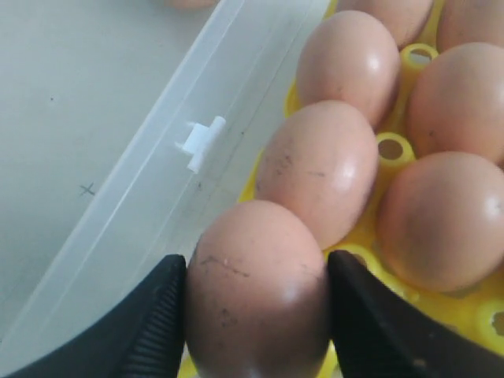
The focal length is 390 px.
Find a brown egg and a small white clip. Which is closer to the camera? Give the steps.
Brown egg: pixel (257, 287), depth: about 9.3 cm
Small white clip: pixel (200, 141), depth: about 21.9 cm
Depths: 9.3 < 21.9
Closer: brown egg
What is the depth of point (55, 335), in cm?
18.6
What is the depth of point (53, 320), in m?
0.189
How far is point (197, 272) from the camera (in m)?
0.100
